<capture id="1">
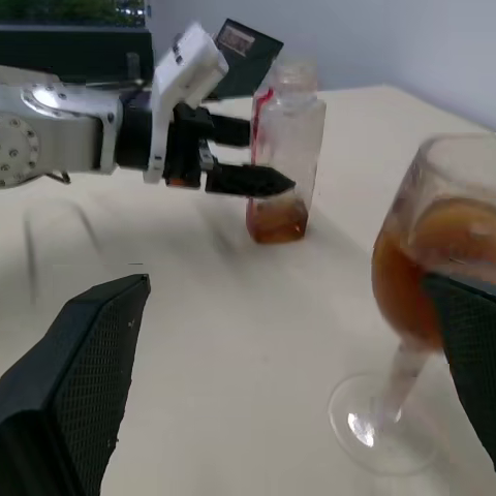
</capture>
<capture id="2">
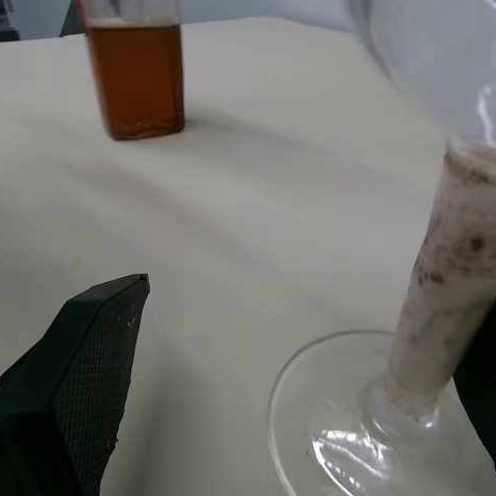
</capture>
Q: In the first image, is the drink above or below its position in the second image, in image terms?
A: Below.
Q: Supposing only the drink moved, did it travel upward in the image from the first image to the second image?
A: Yes.
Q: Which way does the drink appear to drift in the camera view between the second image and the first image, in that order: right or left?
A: Right.
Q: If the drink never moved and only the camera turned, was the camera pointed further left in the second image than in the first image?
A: No.
